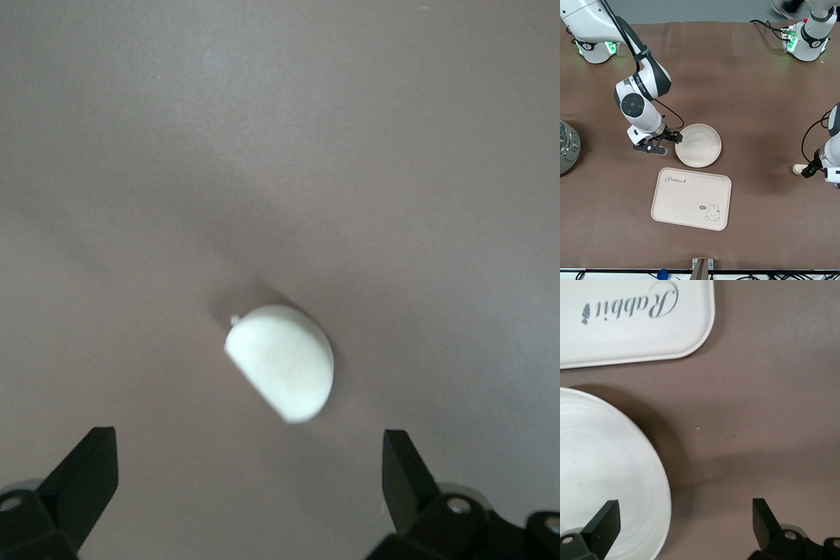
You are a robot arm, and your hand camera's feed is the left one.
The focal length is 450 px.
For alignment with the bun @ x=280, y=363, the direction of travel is right.
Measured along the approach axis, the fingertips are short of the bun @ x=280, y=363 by 76 mm.
